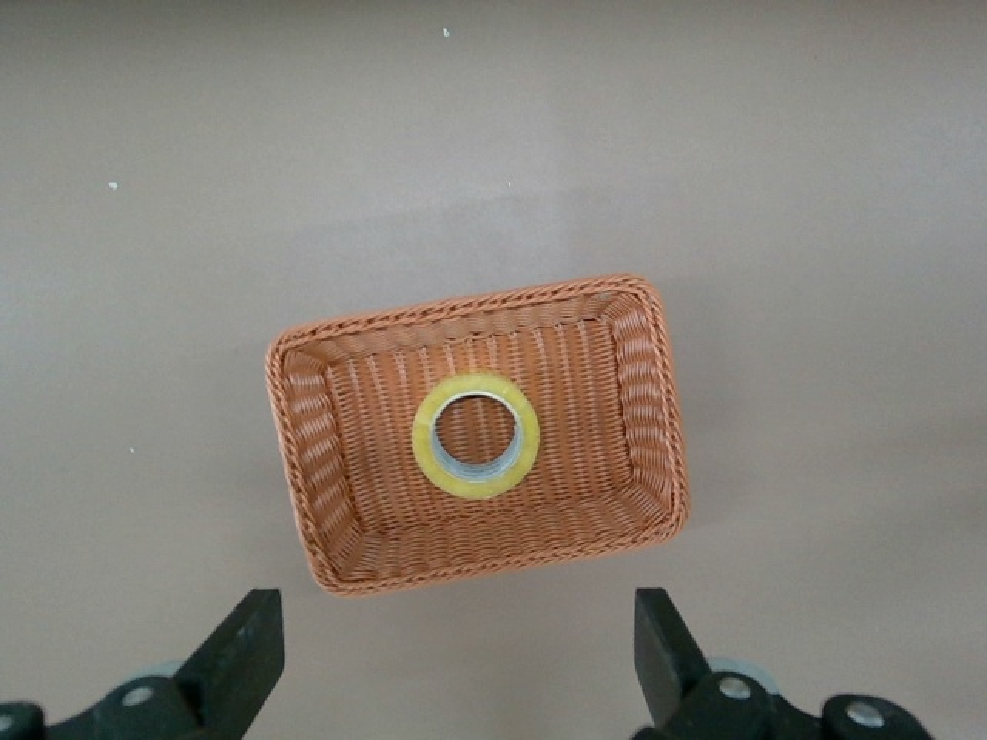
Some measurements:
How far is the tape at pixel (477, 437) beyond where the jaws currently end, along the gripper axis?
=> Looks like 40.9 centimeters.
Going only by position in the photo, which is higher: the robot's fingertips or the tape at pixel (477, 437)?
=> In the photo, the tape at pixel (477, 437) appears higher than the robot's fingertips.
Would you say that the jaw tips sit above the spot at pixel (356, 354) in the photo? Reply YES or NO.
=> NO.
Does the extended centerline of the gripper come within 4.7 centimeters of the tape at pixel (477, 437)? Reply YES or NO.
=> YES
